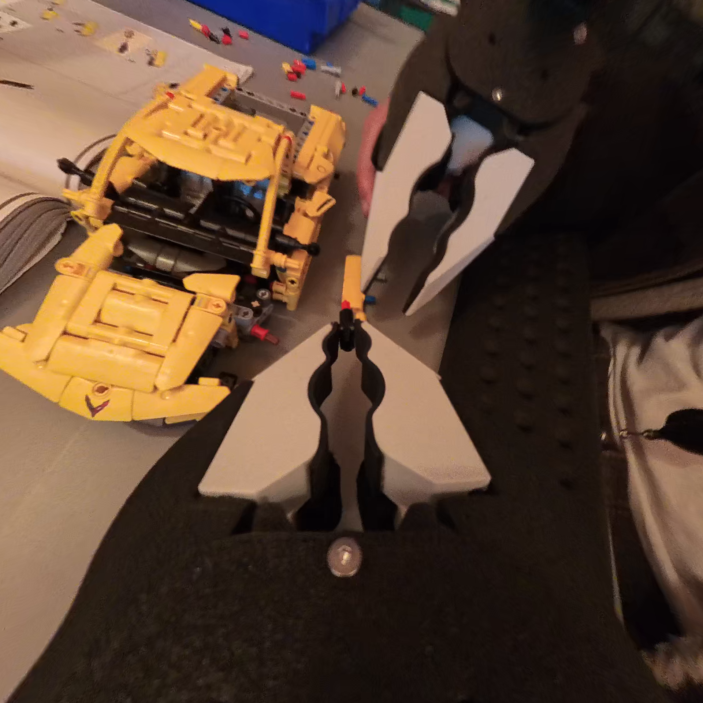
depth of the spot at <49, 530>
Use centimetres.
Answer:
12.0
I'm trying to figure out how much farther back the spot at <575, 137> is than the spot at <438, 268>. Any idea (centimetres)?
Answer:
6.9
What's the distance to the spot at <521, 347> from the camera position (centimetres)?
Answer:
19.8
